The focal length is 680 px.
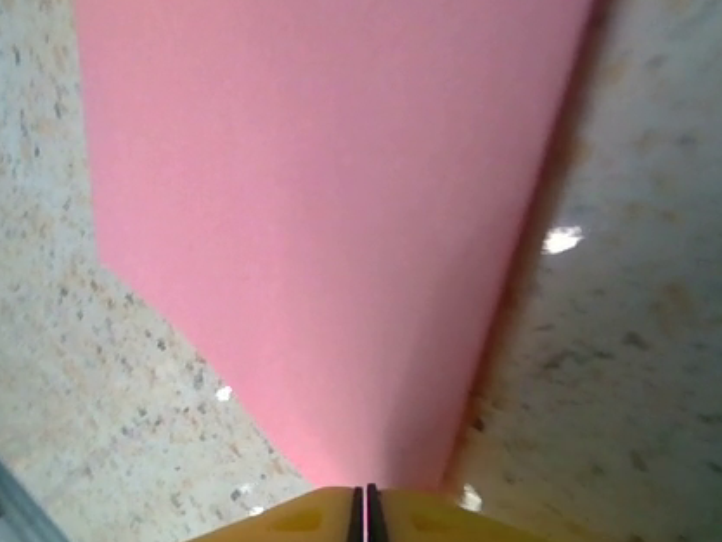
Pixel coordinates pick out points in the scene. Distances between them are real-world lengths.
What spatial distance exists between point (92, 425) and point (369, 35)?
0.158 meters

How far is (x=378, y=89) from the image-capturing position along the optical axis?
0.079 meters

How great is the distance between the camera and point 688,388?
6.6 cm

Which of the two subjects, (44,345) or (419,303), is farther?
(44,345)

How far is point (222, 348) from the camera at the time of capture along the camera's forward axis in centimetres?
12.6

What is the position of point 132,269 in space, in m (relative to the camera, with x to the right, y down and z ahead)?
(-0.047, 0.000, 0.140)

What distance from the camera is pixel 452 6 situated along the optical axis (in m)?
0.069

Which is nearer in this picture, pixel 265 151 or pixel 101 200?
pixel 265 151

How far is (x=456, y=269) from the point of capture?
0.081 m

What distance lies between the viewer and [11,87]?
150mm

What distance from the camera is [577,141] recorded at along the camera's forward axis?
6.4cm

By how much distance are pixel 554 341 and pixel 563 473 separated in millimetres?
17

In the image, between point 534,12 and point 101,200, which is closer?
point 534,12

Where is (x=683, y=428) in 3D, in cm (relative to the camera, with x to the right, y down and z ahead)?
(3.2, 1.6, 6.8)

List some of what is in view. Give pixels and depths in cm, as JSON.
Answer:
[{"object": "paper", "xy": [336, 158], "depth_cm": 8.8}]

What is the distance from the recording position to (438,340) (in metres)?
0.087

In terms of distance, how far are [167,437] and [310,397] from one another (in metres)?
0.063

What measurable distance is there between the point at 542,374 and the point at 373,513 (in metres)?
0.026
